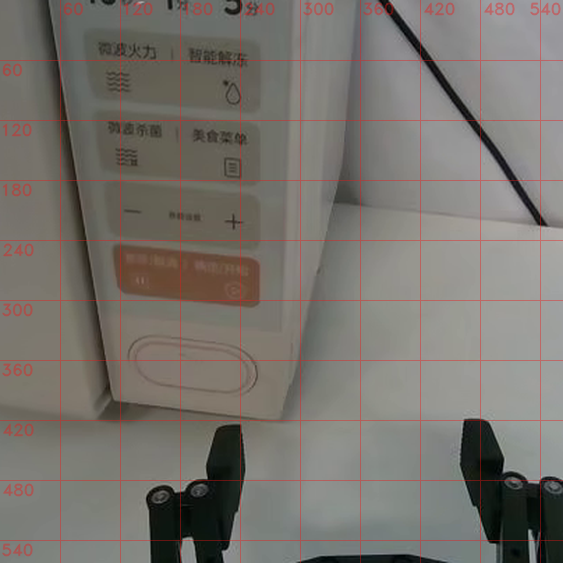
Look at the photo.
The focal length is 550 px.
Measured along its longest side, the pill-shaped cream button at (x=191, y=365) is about 5.6 cm.
